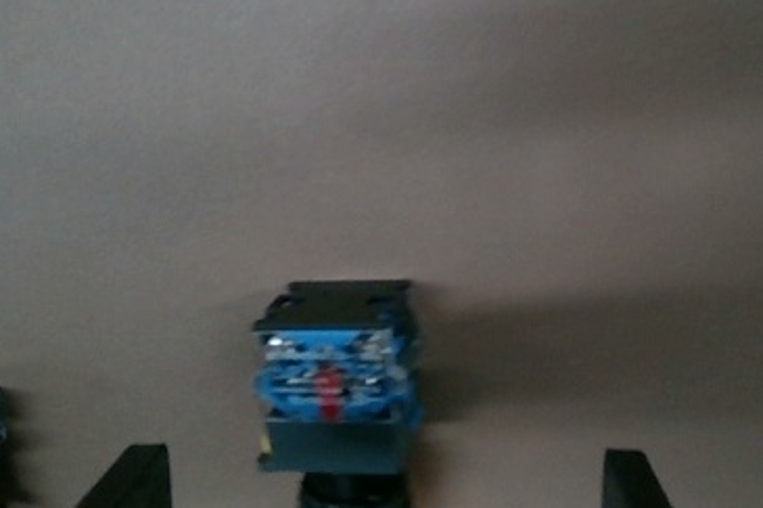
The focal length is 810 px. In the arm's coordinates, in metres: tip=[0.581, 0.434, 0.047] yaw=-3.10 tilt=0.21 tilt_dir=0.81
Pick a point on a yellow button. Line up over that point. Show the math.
Yellow button: at (341, 456)
Spot straight below the gripper: (421, 389)
Offset right in the image ≈ -0.019 m
Offset up in the image ≈ -0.013 m
Image right, in the arm's axes = (cos(yaw), sin(yaw)) = (cos(-3.10), sin(-3.10)) = (-0.999, -0.042)
Image up, in the arm's axes = (-sin(yaw), cos(yaw)) = (0.042, -0.999)
Move = offset right × image right + offset up × image up = -0.019 × (-0.999, -0.042) + (-0.013) × (0.042, -0.999) = (0.018, 0.014) m
Target = tip + move = (0.581, 0.434) + (0.018, 0.014) = (0.599, 0.448) m
Distance to move = √(0.018² + 0.014²) = 0.023 m
Lined up already (within 0.02 m)? 0.023 ≥ 0.02, so no
